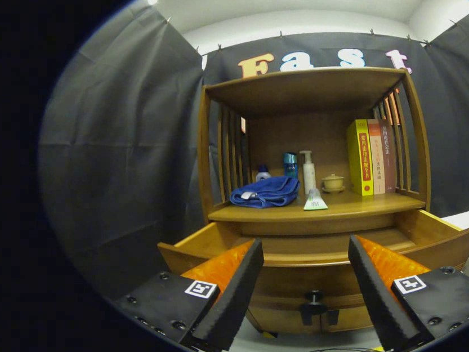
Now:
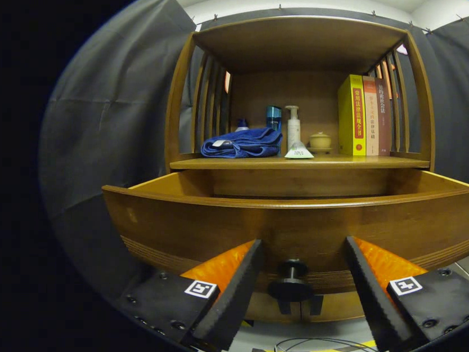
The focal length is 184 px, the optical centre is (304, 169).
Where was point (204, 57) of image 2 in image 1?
[220, 109]
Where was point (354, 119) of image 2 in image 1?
[362, 163]
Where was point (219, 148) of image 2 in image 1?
[247, 200]
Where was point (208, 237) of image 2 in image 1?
[263, 286]
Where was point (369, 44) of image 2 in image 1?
[371, 86]
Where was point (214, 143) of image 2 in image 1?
[242, 195]
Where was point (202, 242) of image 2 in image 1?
[258, 288]
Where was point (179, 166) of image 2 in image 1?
[216, 218]
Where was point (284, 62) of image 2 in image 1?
[294, 107]
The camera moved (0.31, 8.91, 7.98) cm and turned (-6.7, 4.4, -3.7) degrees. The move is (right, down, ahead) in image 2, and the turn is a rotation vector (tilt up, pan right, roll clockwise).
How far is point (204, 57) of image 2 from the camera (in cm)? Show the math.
In image 1: (220, 109)
Lens distortion: too large to triangulate
Depth: about 40.1 cm
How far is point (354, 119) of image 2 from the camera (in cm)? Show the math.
In image 1: (362, 163)
Lens distortion: too large to triangulate
Depth: about 50.7 cm
